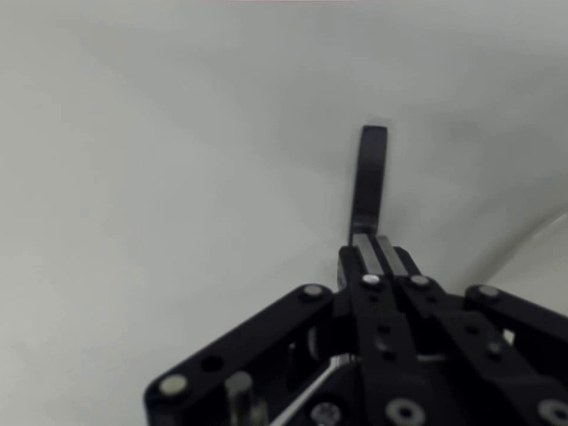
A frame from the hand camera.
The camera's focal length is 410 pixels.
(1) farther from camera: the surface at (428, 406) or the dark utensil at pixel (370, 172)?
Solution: dark utensil at pixel (370, 172)
